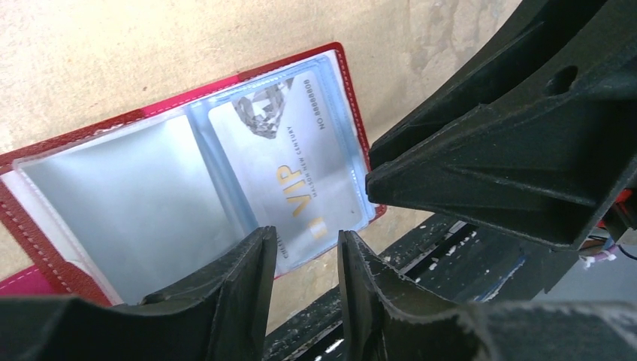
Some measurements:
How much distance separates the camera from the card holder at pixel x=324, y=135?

6.5 inches.

